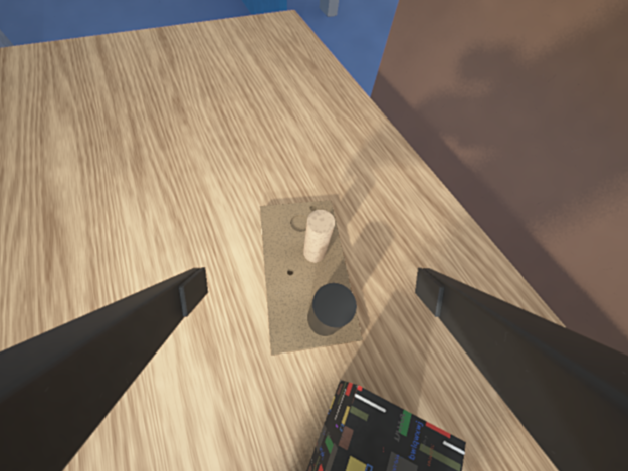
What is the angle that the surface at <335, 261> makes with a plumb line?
90°.
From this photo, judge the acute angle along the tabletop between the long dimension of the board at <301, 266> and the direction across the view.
81°.
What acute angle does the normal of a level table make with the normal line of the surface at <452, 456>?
0°.
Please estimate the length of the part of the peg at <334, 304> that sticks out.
60mm.
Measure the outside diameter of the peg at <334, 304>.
32mm.
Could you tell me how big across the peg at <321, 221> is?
23mm.
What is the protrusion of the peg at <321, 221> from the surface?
64mm.
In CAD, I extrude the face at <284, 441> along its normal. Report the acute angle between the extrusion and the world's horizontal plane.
90°.
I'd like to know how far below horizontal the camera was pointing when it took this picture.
62°.
